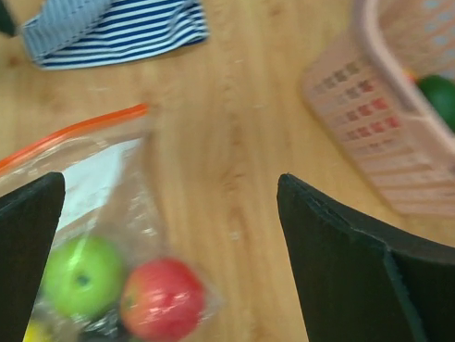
If the red apple were in the middle of the frame, which direction, right or left, would the camera turn to put the green fruit at <83, 279> there instead? -> left
Of the red apple and the green fruit at <83, 279>, how many sit further right in the photo than the green fruit at <83, 279>: none or one? -> one
